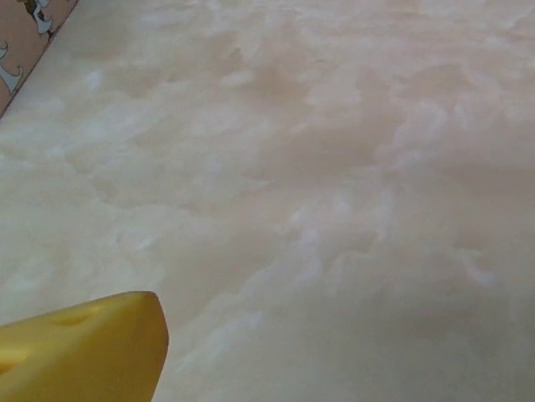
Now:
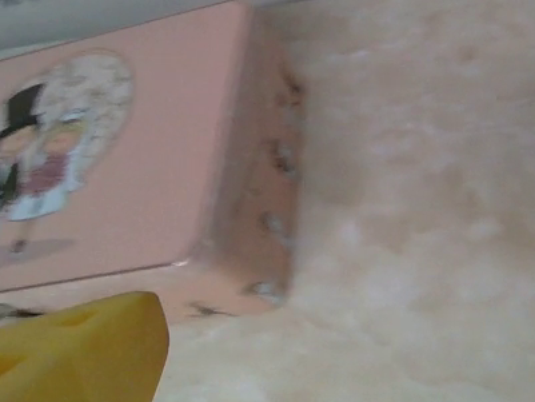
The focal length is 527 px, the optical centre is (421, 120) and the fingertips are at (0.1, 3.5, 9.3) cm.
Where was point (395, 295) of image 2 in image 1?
[120, 130]
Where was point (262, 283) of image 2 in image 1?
out of view
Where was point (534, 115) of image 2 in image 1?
out of view
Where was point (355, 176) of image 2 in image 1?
[118, 38]
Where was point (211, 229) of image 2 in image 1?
out of view
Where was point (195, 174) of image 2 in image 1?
out of view
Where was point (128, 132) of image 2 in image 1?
out of view
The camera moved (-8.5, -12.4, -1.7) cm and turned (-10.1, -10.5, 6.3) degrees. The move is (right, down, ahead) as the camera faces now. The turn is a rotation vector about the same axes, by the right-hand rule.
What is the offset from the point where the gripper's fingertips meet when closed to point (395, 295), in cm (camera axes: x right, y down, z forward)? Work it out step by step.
In image 1: (120, 130)
Lens distortion: small
Corrected for the turn = (120, 130) rotated by (10.1, 10.5, -6.3) degrees = (233, 65)
Parallax in y = 65 - 295 = -230 px
Pixels from centre = 65 - 120 = -55 px
Depth = (focal length × move down - pixels from centre × move ahead) / parallax = (527 × (-12.4) - (-55) × (-1.7)) / (-230) = (-6534.8 - 93.5) / (-230) = -6628.3 / (-230) = 28.8 cm
Right of the camera = (x - centre x) × depth / focal length = (395 - 421) × 28.8 / 527 = -1.4 cm
Down from the camera = (y - centre y) × depth / focal length = (295 - 120) × 28.8 / 527 = 9.6 cm
From the fingertips = (right, down, depth) - fingertips = (-1.4, 9.6, 28.8) - (0.1, 3.5, 9.3) = (-1.5, 6.1, 19.5) cm
Would the fingertips close on that exact spot? no
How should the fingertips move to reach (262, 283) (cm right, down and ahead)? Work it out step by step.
In image 1: out of view, so can't triangulate
Depth by eye ≈ 28.2 cm
Right of the camera = (x - centre x) × depth / focal length = (262 - 421) × 28.2 / 527 = -8.5 cm
Down from the camera = (y - centre y) × depth / focal length = (283 - 120) × 28.2 / 527 = 8.7 cm
From the fingertips = (right, down, depth) - fingertips = (-8.5, 8.7, 28.2) - (0.1, 3.5, 9.3) = (-8.6, 5.2, 18.9) cm
Would the fingertips close on that exact spot? no
